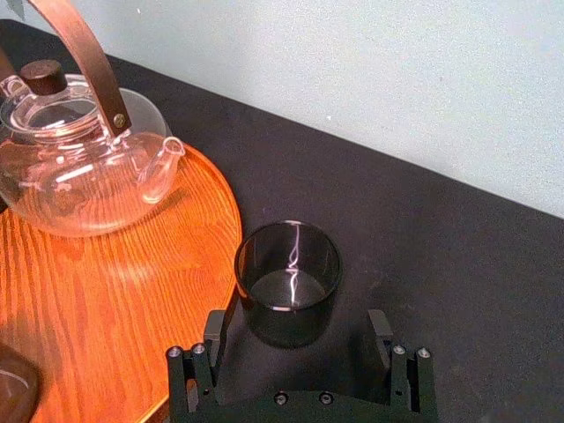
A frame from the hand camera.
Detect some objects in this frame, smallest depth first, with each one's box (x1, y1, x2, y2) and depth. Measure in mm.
1. round wooden tray: [0, 147, 241, 422]; 244 mm
2. glass teapot: [0, 0, 184, 237]; 248 mm
3. dark glass cup: [234, 220, 342, 348]; 267 mm

